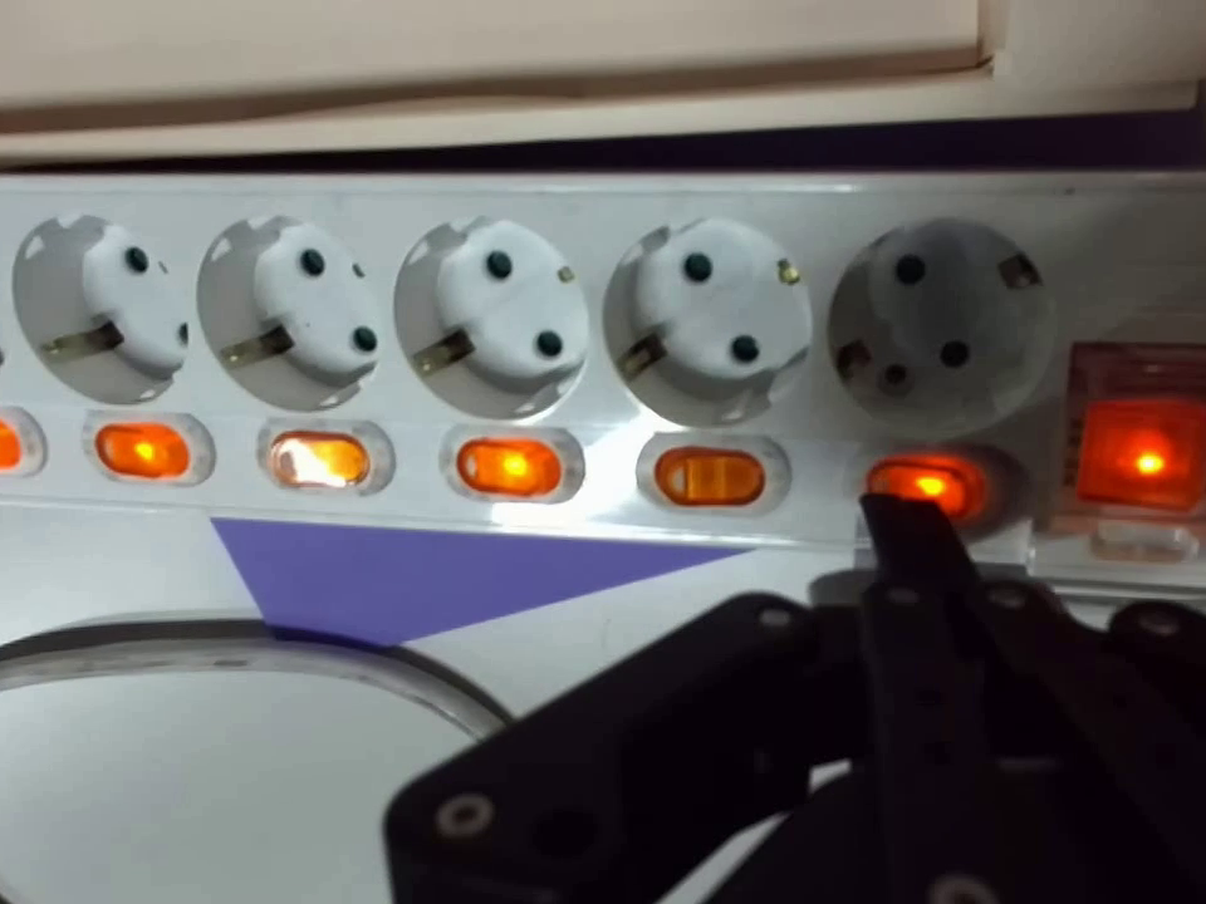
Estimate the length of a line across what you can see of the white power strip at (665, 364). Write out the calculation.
Real span ≈ 7.1 cm
Edges: (665, 178), (665, 539)
Span in the image = 539 − 178 = 361 px
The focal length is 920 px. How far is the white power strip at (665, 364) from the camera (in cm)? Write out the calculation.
Depth = focal length × real span ÷ span in the image = 920 × 7.1 ÷ 361 = 18.1 cm
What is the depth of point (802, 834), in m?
0.087
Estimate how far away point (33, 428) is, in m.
0.203
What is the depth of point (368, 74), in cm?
20.0
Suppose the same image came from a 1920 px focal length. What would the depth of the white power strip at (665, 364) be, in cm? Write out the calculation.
Depth = focal length × real span ÷ span in the image = 1920 × 7.1 ÷ 361 = 37.8 cm
